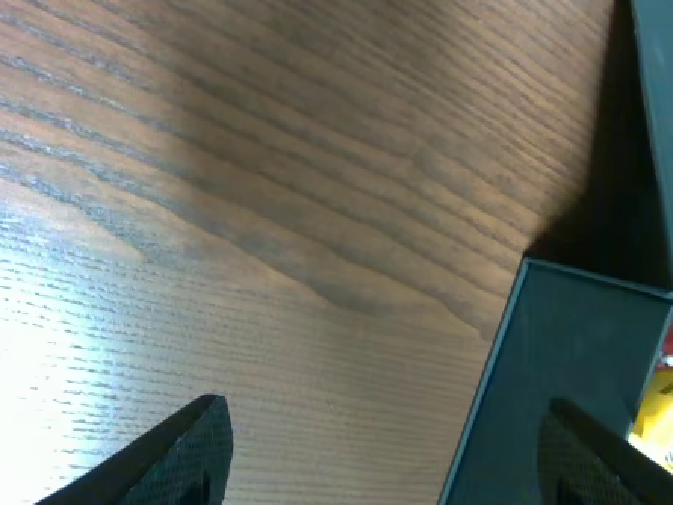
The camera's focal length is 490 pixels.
> Hey, which is nearer the camera, point (593, 260) or point (415, 250)?
point (415, 250)
> Tell me how far into the scene point (218, 185) sits, measured from the camera. (in metres) A rough figure will do. Digits only.
0.19
> i need the depth for point (310, 492)
(in metres) A rough figure will do. Digits only.
0.23
> How much greater is the camera distance to point (333, 158) than to point (194, 32)? (in metres) A rough figure will do. Digits only.
0.03
> please estimate depth for point (310, 369)
(in metres) A rough figure will do. Digits only.
0.22
> Say how far point (310, 492) is from point (218, 185). (in metres) A rough figure will do. Digits only.
0.14
